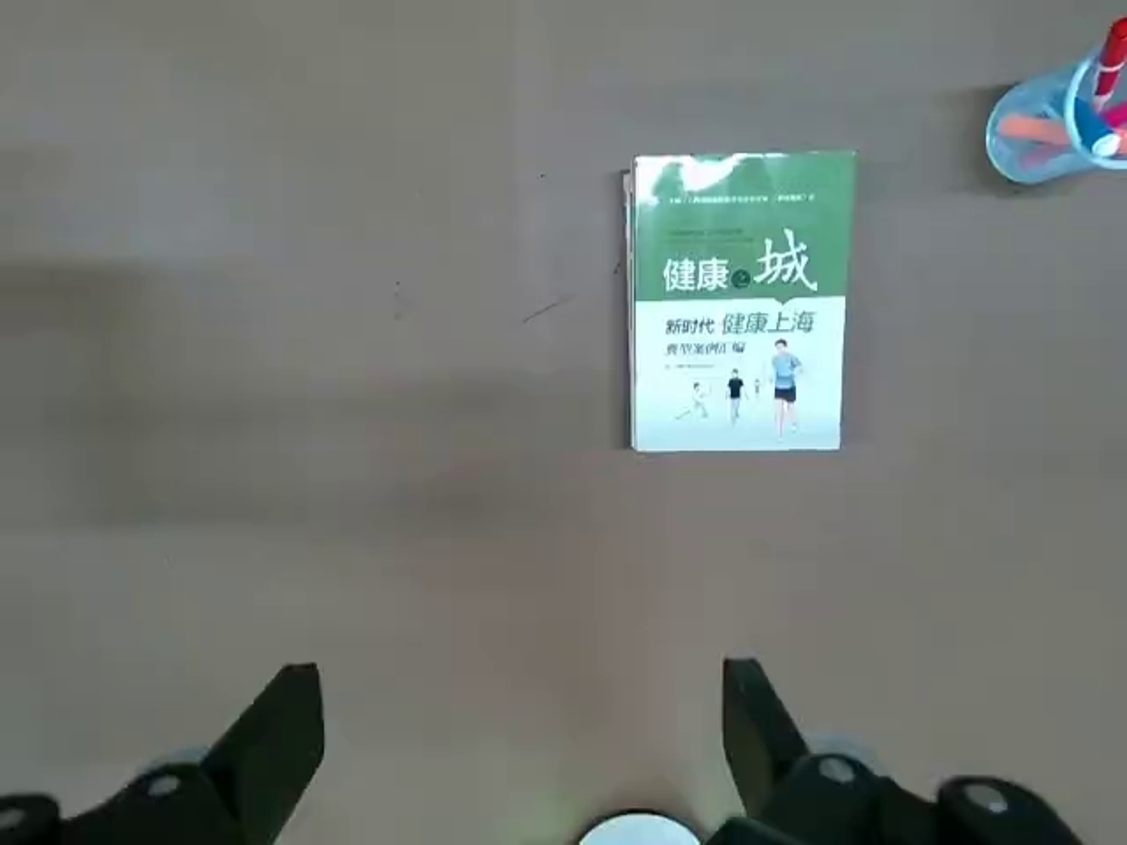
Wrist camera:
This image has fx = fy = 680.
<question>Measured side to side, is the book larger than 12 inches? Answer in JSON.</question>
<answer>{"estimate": false}</answer>
